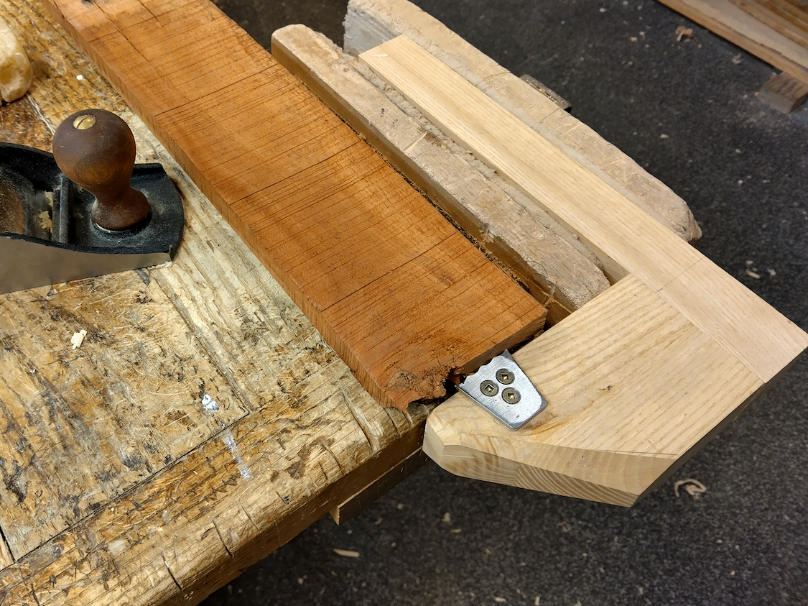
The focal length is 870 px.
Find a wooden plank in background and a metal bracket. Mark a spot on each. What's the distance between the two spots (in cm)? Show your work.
Wooden plank in background: pixel (291, 180), depth ≈ 49.9 cm
Metal bracket: pixel (503, 391), depth ≈ 43.8 cm
Gap across the image ≈ 15.8 cm
Depth gap = 49.9 - 43.8 = 6.1 cm
Total distance = √(gap across the image² + depth gap²) = √(15.8² + 6.1²) = 16.9 cm
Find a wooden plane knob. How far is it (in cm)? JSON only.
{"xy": [101, 164], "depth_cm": 45.1}
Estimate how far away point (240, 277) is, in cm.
50.5
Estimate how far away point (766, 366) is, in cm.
45.3
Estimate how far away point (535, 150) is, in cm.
54.1
